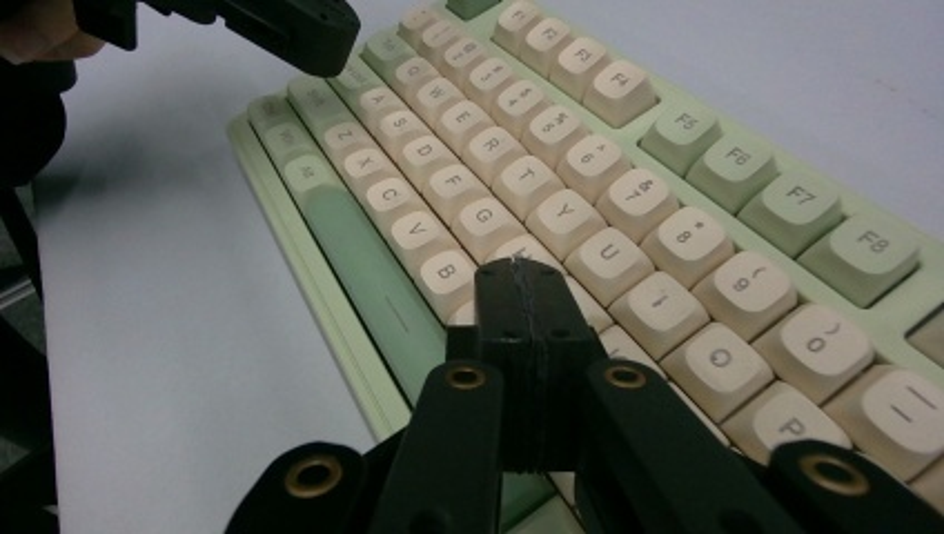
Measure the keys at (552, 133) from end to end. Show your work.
Actual span ~ 1.8 cm
Edge pixels: (533, 152), (574, 114)
Span in the image = sqrt((574 - 533)**2 + (152 - 114)**2) = 56 px
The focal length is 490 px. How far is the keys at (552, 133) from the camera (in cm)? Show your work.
Distance = focal length * actual span / span in the image = 490 * 1.8 / 56 = 15.8 cm
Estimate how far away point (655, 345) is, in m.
0.116
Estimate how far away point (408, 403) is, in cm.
12.3
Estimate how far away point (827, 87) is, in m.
0.193
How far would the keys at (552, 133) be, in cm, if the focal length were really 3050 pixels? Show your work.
Distance = focal length * actual span / span in the image = 3050 * 1.8 / 56 = 98.0 cm
